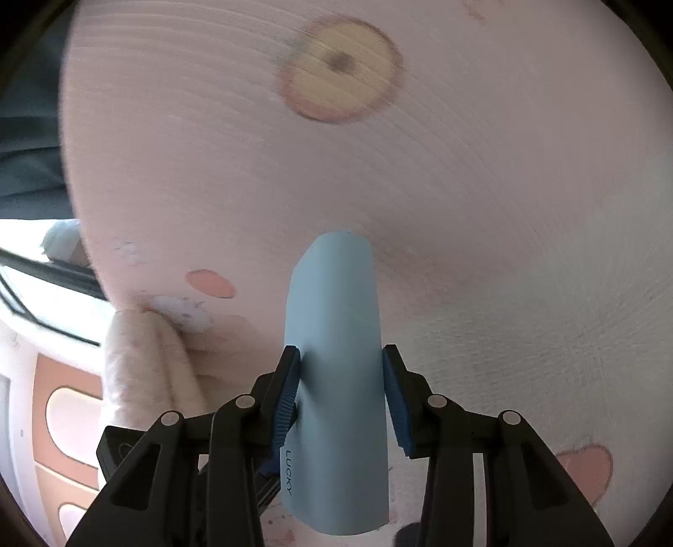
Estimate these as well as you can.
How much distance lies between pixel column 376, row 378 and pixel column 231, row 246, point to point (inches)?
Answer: ~6.2 in
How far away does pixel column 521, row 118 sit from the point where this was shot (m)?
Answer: ~0.085 m
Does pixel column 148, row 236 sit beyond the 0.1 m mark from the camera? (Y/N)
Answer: Y
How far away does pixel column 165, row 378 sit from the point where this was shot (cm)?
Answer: ~30.4 cm
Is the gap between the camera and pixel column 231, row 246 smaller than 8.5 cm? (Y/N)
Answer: N
